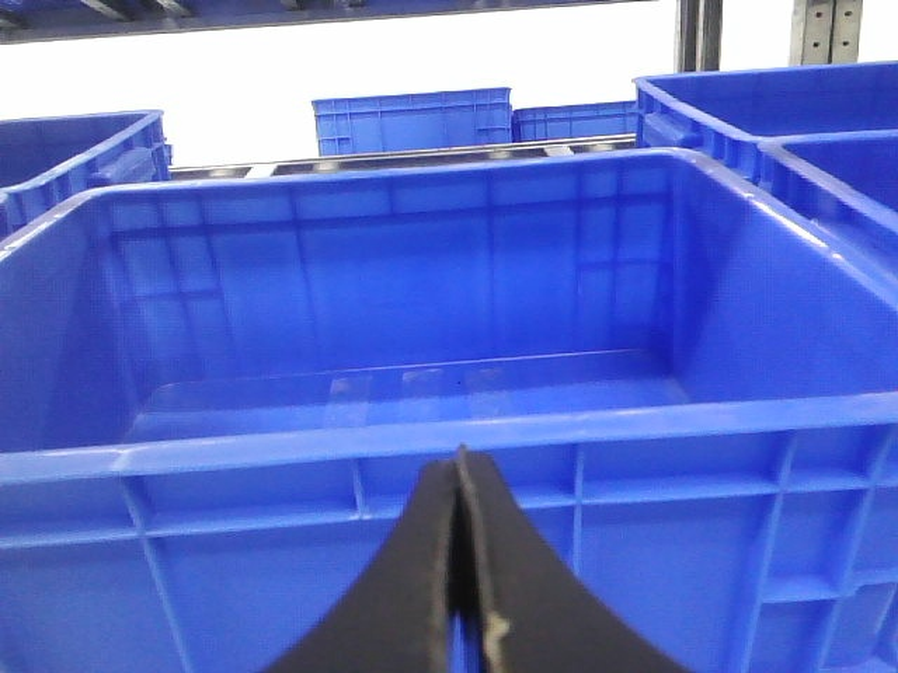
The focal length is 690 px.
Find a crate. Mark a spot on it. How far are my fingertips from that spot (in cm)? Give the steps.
Where the fingertips would meet: pixel (458, 508), depth ≈ 11.7 cm
Crate: pixel (446, 118), depth ≈ 140.5 cm
Ahead = object depth - fingertip depth = 140.5 - 11.7 = 128.8 cm
Right of the fingertips ≈ -1.5 cm
Down from the fingertips ≈ -44.7 cm
Total distance = sqrt(ahead^2 + right^2 + down^2) = sqrt(128.8^2 + (-1.5)^2 + (-44.7)^2) = 136.3 cm
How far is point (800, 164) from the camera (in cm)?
42.8
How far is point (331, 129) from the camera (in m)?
1.395
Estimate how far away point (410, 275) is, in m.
0.506
